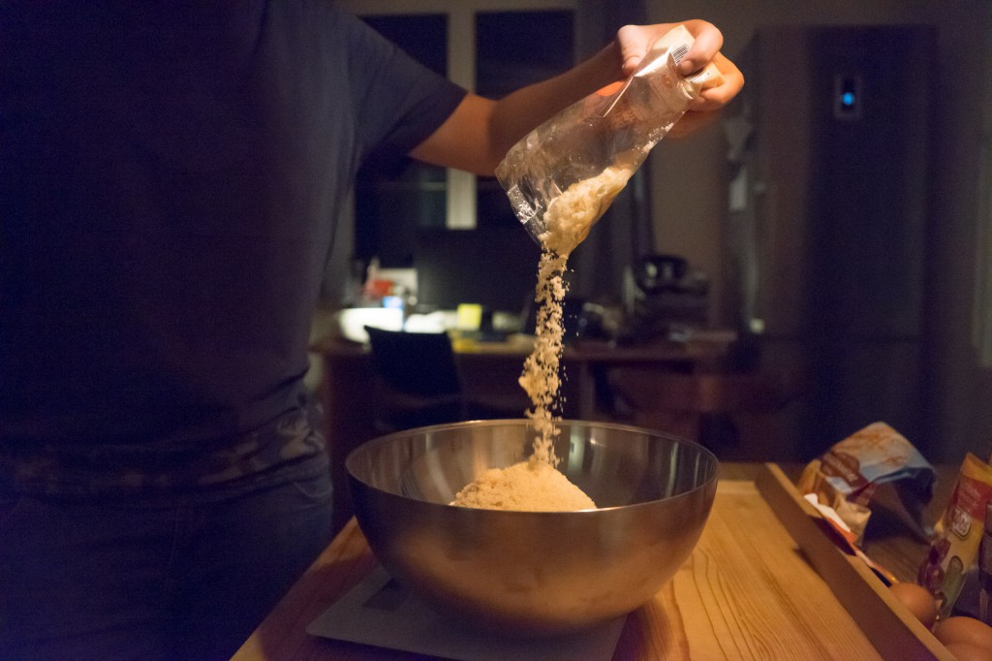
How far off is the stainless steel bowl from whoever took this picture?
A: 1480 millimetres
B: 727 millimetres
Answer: B
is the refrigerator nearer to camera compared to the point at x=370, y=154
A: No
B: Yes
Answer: A
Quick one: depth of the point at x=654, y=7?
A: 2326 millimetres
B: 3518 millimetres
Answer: B
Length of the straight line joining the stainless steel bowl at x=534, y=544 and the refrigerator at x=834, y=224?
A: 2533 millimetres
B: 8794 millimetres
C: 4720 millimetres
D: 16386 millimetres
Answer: A
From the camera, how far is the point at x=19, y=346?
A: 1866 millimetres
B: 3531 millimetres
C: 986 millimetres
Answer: C
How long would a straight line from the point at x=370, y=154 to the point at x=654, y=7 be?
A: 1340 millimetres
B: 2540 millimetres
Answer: B
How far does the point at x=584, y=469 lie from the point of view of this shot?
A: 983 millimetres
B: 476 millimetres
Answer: A
